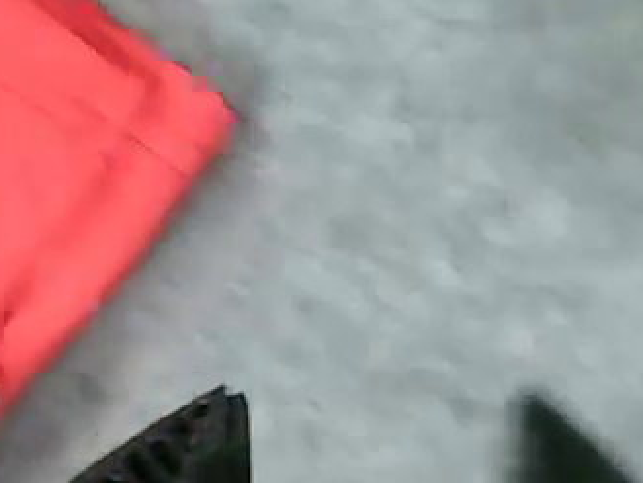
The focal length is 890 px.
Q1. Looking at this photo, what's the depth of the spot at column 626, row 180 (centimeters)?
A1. 19.3 centimetres.

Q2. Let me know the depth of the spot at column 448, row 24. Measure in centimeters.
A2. 19.0 centimetres.

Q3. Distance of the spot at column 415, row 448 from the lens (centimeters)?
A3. 21.1 centimetres.

